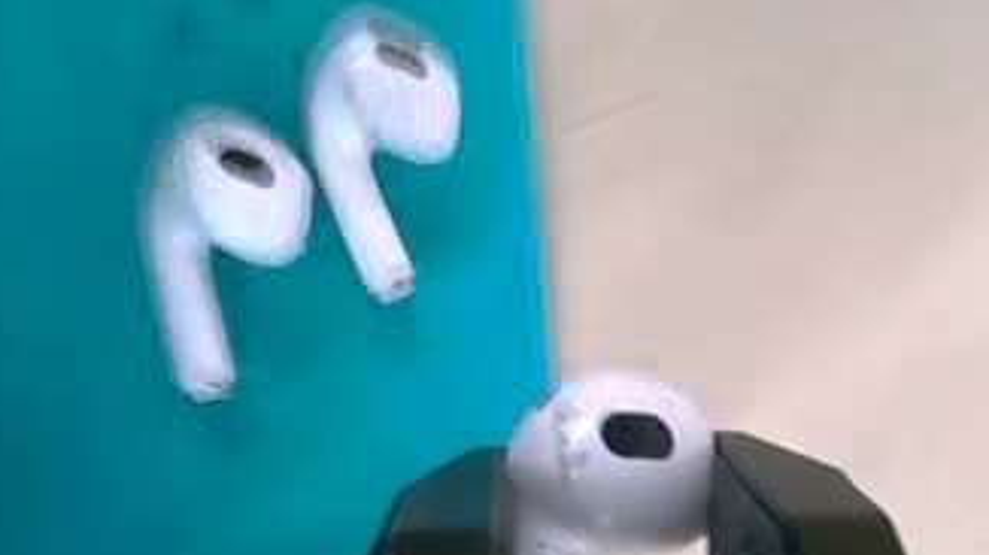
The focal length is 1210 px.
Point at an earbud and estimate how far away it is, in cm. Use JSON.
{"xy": [229, 186], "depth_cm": 17.0}
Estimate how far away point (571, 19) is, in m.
0.197
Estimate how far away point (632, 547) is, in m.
0.099
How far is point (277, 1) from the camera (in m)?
0.186
